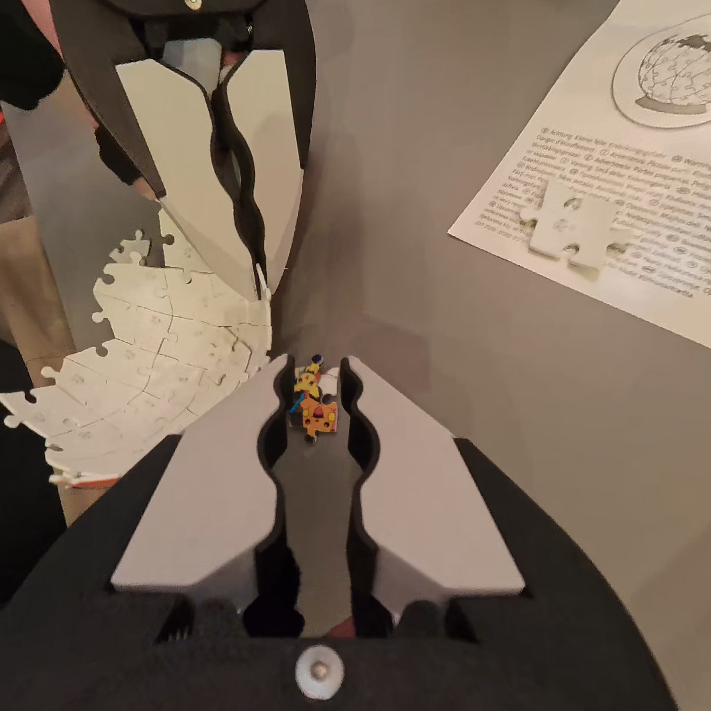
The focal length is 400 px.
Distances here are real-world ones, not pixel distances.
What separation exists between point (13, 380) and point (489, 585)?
32.6cm

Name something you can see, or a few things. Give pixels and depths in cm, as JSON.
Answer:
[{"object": "grey table", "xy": [435, 181], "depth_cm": 20.0}, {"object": "instruction sheet", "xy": [645, 140], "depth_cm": 16.9}]

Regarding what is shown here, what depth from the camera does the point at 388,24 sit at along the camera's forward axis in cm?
24.4

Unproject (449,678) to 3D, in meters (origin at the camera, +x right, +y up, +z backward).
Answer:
(0.012, -0.040, -0.046)

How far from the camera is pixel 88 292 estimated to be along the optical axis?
283 mm

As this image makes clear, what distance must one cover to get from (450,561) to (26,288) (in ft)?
1.32

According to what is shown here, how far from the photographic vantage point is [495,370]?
162mm

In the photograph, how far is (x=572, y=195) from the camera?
172 millimetres

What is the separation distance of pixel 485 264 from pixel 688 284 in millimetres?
66

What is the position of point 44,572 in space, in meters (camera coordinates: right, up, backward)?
(-0.050, -0.036, -0.056)

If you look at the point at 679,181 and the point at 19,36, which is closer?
the point at 679,181

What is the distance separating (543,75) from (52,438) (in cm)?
26.7

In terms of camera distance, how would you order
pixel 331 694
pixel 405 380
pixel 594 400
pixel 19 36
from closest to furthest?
pixel 331 694 < pixel 594 400 < pixel 405 380 < pixel 19 36

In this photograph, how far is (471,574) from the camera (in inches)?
2.51

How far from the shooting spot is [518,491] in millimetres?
82

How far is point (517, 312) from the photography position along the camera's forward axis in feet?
0.55

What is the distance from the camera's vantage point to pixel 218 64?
0.17m
